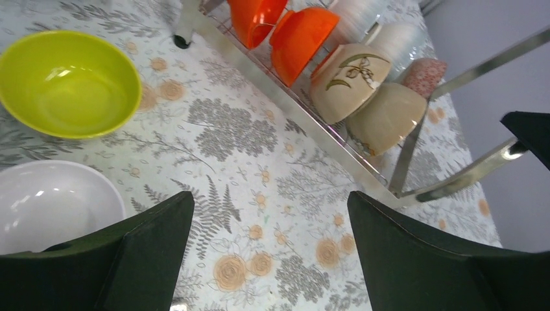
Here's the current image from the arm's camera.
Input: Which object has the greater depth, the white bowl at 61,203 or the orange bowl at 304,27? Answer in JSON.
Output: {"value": "orange bowl"}
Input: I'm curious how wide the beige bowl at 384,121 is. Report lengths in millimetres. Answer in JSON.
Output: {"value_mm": 63}
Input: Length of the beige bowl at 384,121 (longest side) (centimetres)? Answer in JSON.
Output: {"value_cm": 9.1}
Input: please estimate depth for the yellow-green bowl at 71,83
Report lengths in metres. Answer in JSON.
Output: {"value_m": 0.295}
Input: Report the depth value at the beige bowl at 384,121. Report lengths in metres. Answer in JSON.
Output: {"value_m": 0.337}
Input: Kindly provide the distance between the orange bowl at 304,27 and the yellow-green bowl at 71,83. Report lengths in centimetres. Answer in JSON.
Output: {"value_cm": 26.3}
